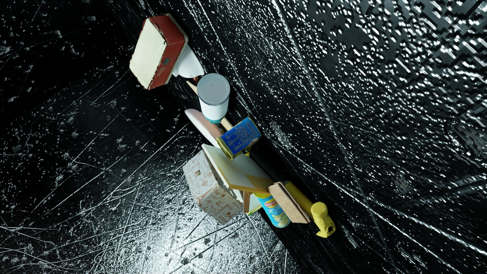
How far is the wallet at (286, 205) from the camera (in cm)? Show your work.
Edges: (273, 182), (305, 223)
Real size across the line of sight ≈ 11.0 cm
Size in the image = √((305 - 273)² + (223 - 182)²) = 52 px
Focal length ≈ 350 px
Distance from the camera = focal length · real size / size in the image = 350 · 11.0 / 52 = 74.0 cm
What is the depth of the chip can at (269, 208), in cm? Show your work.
Edges: (260, 193), (284, 227)
Real size across the line of sight ≈ 12.8 cm
Size in the image = √((284 - 260)² + (227 - 193)²) = 42 px
Distance from the camera = focal length · real size / size in the image = 350 · 12.8 / 42 = 106.7 cm
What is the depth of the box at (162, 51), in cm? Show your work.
Edges: (174, 18), (141, 85)
Real size across the line of sight ≈ 17.0 cm
Size in the image = √((174 - 141)² + (85 - 18)²) = 75 px
Distance from the camera = focal length · real size / size in the image = 350 · 17.0 / 75 = 79.3 cm
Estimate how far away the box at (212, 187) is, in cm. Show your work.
Edges: (188, 161), (230, 219)
Real size across the line of sight ≈ 19.5 cm
Size in the image = √((230 - 188)² + (219 - 161)²) = 72 px
Distance from the camera = focal length · real size / size in the image = 350 · 19.5 / 72 = 94.8 cm
